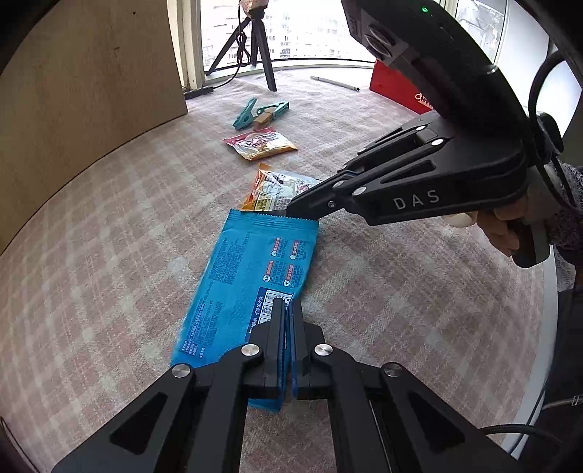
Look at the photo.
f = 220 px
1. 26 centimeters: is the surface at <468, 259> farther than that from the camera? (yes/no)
No.
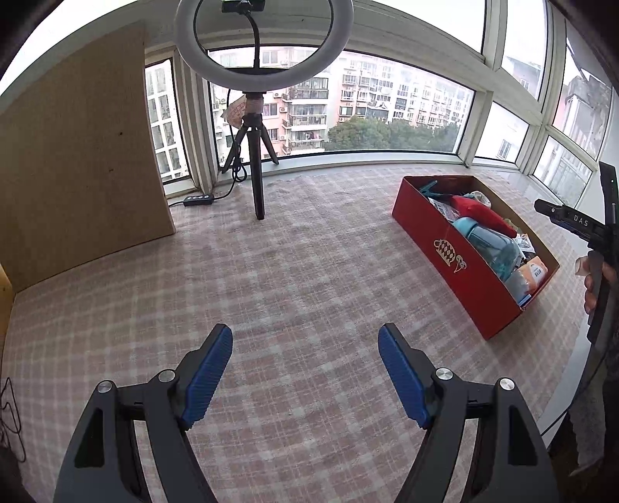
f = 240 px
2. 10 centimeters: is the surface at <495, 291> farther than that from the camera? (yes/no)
Yes.
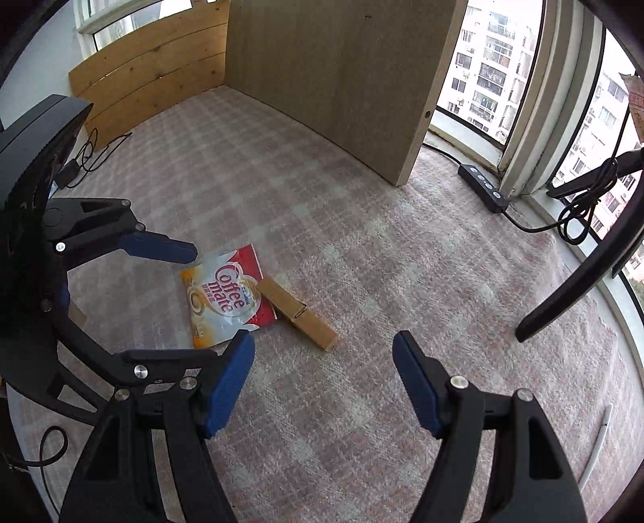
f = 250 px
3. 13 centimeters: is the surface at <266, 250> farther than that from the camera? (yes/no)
Yes.
